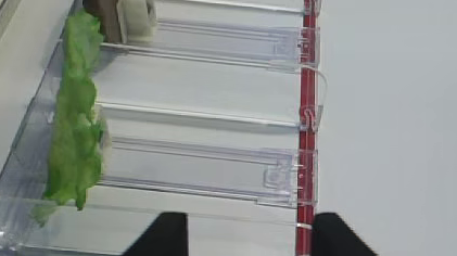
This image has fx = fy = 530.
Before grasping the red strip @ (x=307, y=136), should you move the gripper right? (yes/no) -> Yes.
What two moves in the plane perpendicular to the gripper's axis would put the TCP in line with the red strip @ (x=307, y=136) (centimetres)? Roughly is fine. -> 4 cm to the right / 7 cm down.
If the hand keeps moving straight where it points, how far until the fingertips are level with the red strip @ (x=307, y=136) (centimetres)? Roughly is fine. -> 23 cm.
